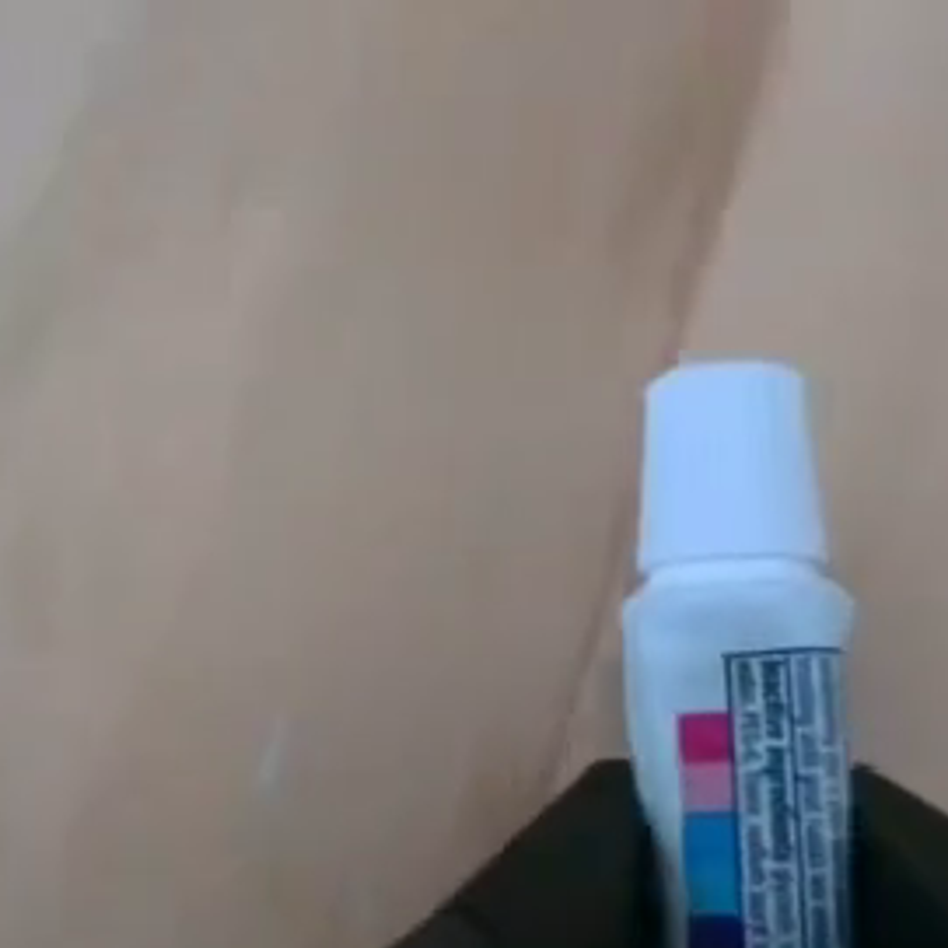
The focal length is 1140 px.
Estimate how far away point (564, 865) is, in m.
0.082
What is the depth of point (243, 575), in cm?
11.2
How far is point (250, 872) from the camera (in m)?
0.106
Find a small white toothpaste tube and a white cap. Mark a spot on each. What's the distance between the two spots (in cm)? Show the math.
Small white toothpaste tube: pixel (736, 613), depth ~ 8.7 cm
White cap: pixel (729, 487), depth ~ 9.0 cm
Offset in the image plane ~ 1.0 cm
Depth offset = 9.0 - 8.7 = 0.3 cm
Straight-line distance = sqrt(offset in the image plane**2 + depth offset**2) = sqrt(1.0**2 + 0.3**2) = 1.0 cm
